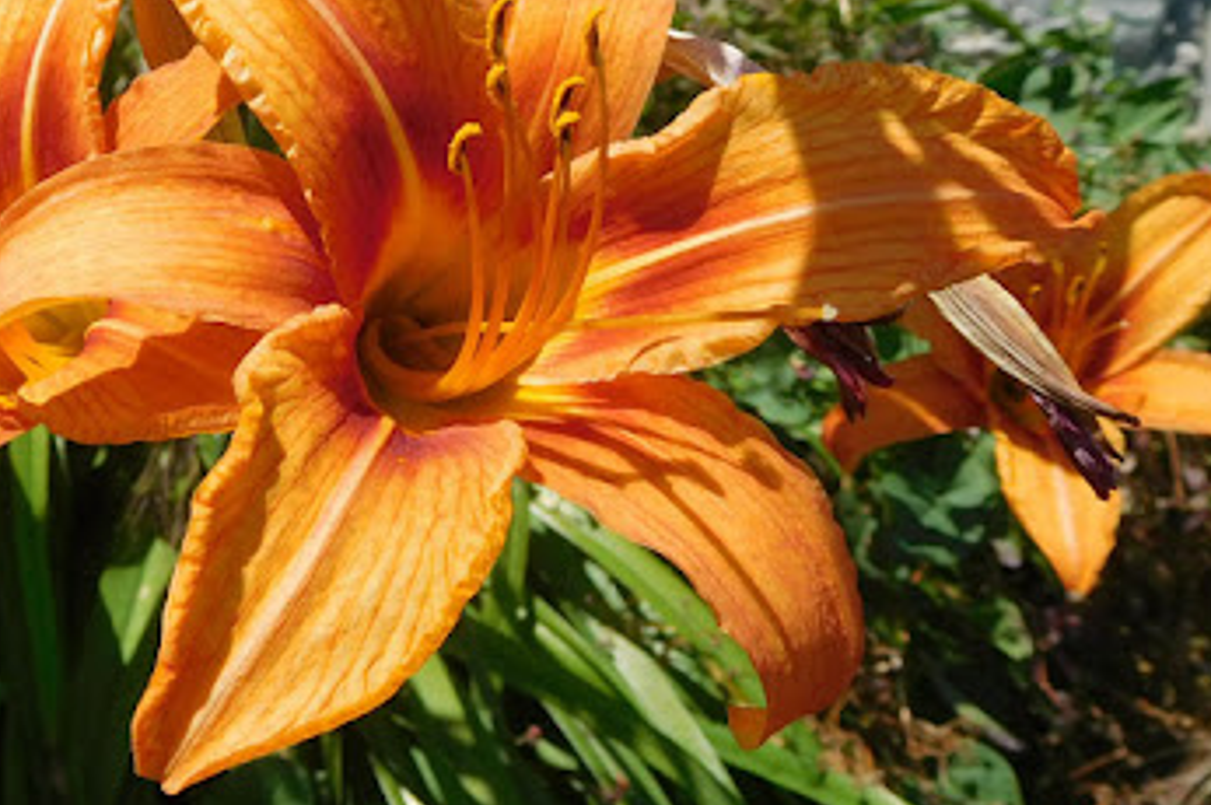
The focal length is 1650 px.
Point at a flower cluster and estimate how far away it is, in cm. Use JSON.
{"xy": [323, 274], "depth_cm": 19.3}
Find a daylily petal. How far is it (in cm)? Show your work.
Pixel: (810, 211)
Opposite edges: (551, 344), (1055, 141)
Size in the image = √((1055 − 551)² + (344 − 141)²) = 543 px
Actual size ≈ 6.5 cm
Depth = focal length × actual size ÷ size in the image = 1650 × 6.5 ÷ 543 = 19.8 cm
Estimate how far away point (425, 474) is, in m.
0.178
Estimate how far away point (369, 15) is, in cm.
19.6
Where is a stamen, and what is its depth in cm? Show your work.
Pixel: (474, 253)
Opposite edges: (467, 124), (467, 369)
Size in the image = 369 − 124 = 245 px
Actual size ≈ 2.9 cm
Depth = focal length × actual size ÷ size in the image = 1650 × 2.9 ÷ 245 = 19.5 cm
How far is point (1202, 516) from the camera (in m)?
0.412
